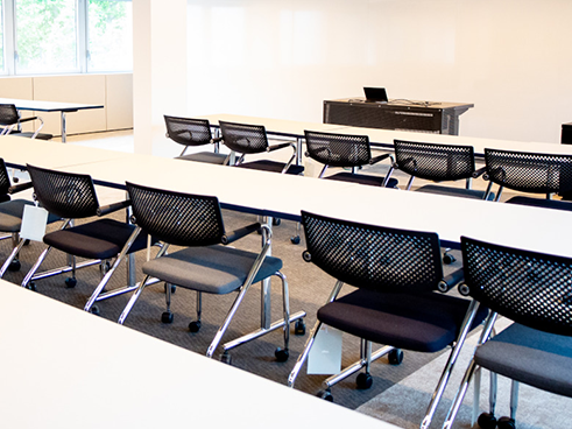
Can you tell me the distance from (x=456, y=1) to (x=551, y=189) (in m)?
5.99

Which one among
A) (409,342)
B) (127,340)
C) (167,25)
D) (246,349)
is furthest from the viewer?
(167,25)

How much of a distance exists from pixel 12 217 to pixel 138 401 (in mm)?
2799

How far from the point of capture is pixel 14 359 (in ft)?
5.34

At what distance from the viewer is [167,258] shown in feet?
10.9

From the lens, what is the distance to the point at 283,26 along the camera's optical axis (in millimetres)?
11656

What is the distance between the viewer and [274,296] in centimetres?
439

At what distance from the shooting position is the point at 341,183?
3.96m

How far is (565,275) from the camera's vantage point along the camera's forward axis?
2328 millimetres

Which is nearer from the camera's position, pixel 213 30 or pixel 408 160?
pixel 408 160

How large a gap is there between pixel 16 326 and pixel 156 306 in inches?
91.5

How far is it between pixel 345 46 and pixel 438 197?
784 centimetres

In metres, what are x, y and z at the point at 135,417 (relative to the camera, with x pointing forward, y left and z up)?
(1.41, 0.29, -0.39)

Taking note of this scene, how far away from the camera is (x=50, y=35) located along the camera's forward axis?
12.5m

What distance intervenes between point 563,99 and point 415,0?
2.40 metres

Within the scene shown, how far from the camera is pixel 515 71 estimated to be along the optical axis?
9.64m

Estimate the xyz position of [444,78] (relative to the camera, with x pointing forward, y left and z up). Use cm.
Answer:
(1023, -217, 190)

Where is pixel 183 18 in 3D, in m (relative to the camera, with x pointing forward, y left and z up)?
(7.54, 1.10, 2.12)

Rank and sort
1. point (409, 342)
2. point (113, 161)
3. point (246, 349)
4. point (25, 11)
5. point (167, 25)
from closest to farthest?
1. point (409, 342)
2. point (246, 349)
3. point (113, 161)
4. point (167, 25)
5. point (25, 11)

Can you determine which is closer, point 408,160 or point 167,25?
point 408,160

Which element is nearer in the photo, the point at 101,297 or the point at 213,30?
the point at 101,297

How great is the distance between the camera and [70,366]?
5.26 feet

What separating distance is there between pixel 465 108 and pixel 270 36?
4.22m
